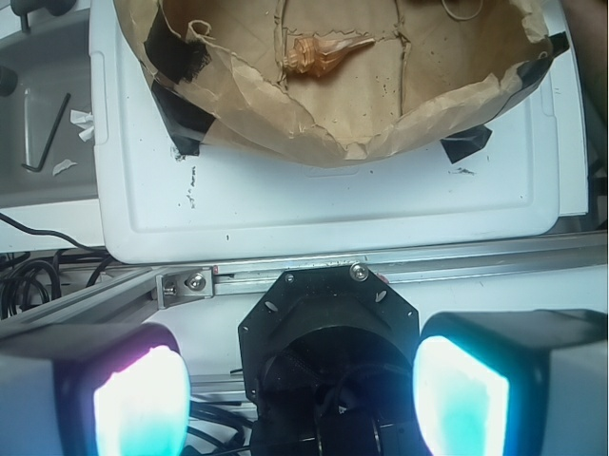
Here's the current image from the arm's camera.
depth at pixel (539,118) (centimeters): 27.5
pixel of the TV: not in this picture
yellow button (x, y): not in the image
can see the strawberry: no
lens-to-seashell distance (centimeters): 24.9
